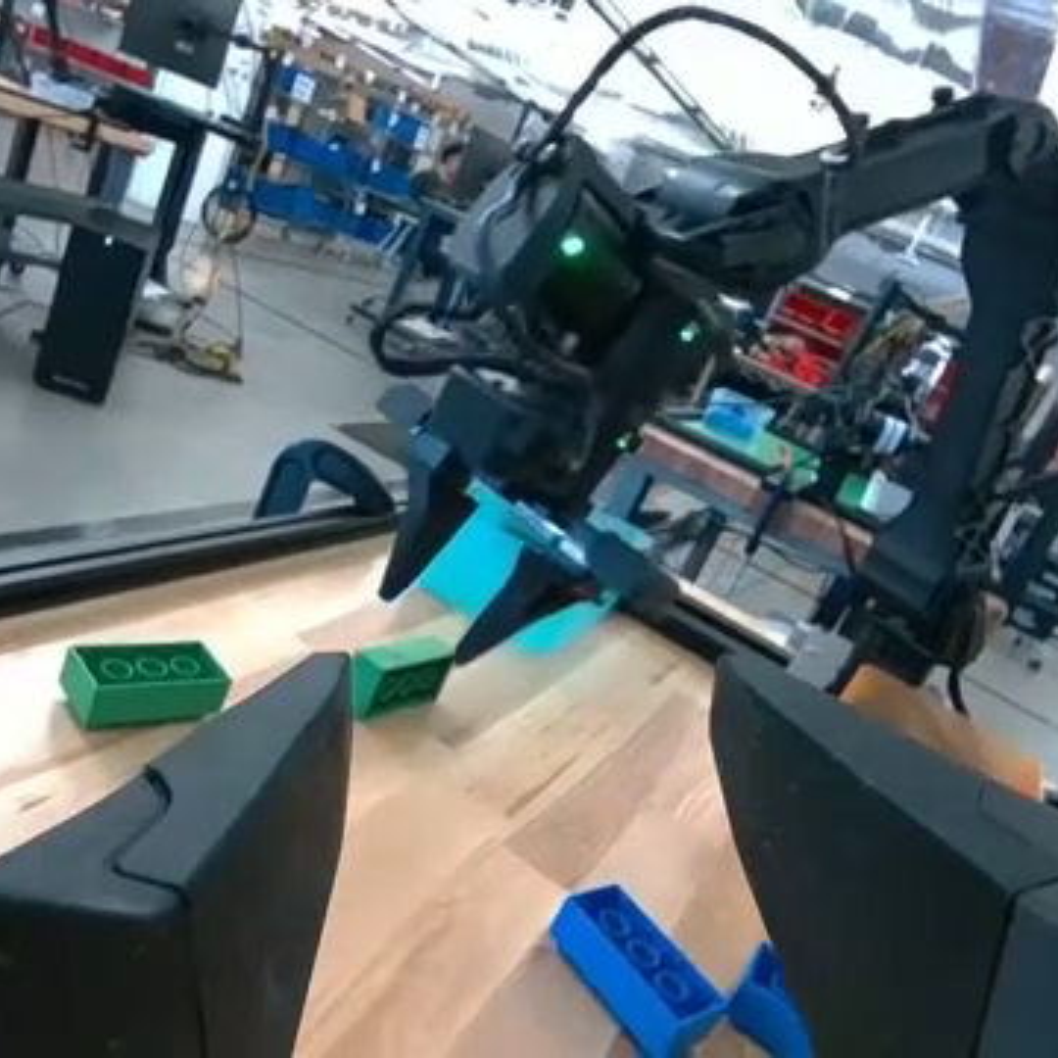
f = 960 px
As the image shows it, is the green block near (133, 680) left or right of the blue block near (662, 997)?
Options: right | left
left
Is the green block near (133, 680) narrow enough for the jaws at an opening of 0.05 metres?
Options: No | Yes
Yes
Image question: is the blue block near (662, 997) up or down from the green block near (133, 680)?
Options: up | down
down
